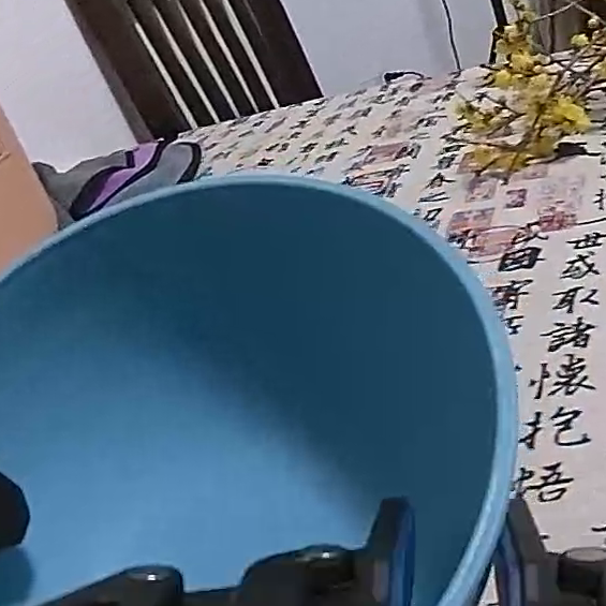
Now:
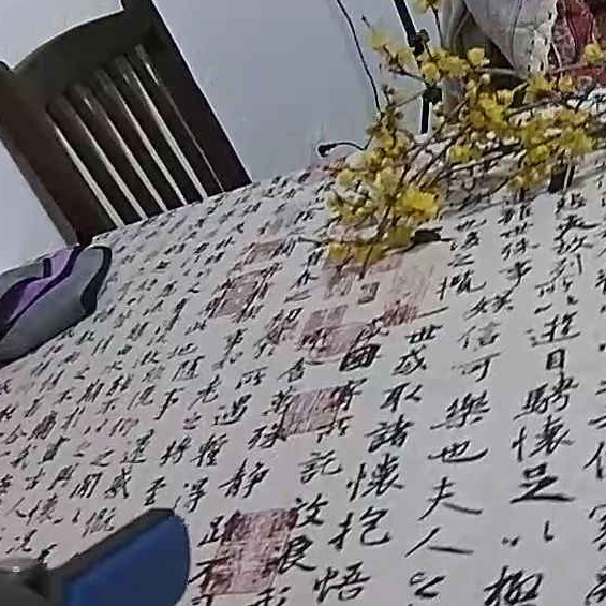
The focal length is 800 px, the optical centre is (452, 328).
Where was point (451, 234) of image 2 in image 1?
[597, 149]
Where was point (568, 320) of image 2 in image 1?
out of view
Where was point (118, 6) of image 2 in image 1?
out of view
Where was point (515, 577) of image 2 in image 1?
out of view
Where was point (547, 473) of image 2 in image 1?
out of view
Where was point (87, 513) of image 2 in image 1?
hidden
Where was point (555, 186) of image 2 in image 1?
out of view
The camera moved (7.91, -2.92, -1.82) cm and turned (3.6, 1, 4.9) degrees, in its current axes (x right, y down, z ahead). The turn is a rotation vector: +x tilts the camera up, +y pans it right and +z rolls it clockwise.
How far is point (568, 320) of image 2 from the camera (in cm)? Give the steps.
Match in image 1: out of view, so can't triangulate
Depth by eye ≈ 41.2 cm
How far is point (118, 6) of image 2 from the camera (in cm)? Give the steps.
Match in image 1: out of view, so can't triangulate
Depth by eye ≈ 116.7 cm
